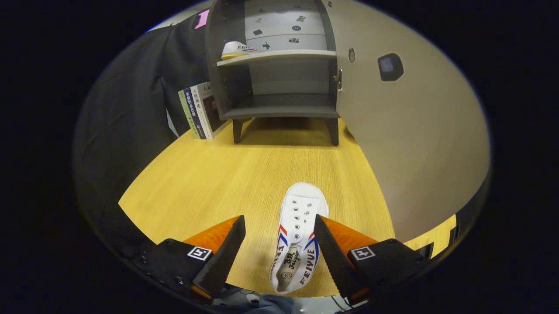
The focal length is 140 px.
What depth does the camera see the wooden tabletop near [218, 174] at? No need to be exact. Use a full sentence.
The distance from the camera to the wooden tabletop near [218, 174] is 34 cm.
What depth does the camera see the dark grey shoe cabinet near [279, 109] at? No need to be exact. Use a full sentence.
The distance from the camera to the dark grey shoe cabinet near [279, 109] is 36 cm.
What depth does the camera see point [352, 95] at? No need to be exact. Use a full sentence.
The distance from the camera to point [352, 95] is 21 cm.
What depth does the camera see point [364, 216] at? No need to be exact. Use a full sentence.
The distance from the camera to point [364, 216] is 22 cm.
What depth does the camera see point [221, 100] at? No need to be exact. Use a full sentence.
The distance from the camera to point [221, 100] is 33 cm.
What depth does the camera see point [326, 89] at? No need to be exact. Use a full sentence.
The distance from the camera to point [326, 89] is 50 cm.
